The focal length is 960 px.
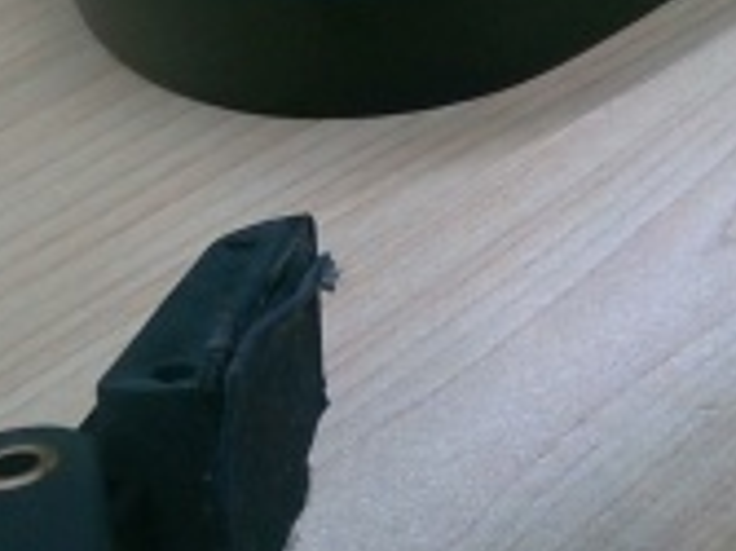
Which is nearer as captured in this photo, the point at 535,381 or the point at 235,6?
the point at 535,381

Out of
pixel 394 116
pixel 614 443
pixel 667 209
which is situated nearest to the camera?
pixel 614 443

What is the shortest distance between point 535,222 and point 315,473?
6.0cm

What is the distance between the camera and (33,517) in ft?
0.217

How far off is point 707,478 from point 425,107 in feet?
0.303

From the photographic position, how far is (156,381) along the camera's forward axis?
75mm

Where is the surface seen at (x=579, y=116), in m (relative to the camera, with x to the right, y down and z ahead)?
(0.042, -0.032, 0.186)

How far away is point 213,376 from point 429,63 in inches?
4.83

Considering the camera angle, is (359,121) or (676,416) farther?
(359,121)

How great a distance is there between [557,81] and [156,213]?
0.274ft

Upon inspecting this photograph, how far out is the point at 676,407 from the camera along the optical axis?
14.6 cm

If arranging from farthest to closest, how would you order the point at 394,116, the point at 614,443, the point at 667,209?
the point at 394,116 > the point at 667,209 > the point at 614,443

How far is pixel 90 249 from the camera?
182 millimetres

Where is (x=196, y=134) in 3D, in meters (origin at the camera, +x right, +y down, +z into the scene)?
(-0.034, -0.029, 0.198)

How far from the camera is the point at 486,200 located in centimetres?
17.7

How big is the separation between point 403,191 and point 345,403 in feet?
0.149

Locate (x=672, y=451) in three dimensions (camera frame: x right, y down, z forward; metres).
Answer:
(0.046, 0.027, 0.141)

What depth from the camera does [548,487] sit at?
0.141 m

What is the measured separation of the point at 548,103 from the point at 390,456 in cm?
8.2

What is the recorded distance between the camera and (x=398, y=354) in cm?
15.9

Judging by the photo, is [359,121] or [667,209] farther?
[359,121]

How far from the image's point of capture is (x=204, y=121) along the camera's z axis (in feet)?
0.655

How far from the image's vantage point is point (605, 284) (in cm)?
16.1
